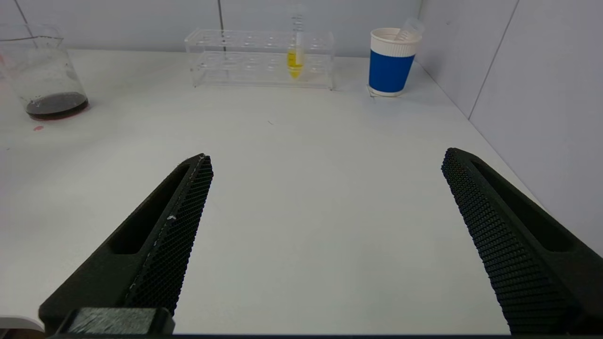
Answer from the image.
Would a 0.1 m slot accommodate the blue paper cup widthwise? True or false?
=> true
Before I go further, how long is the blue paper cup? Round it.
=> close to 0.11 m
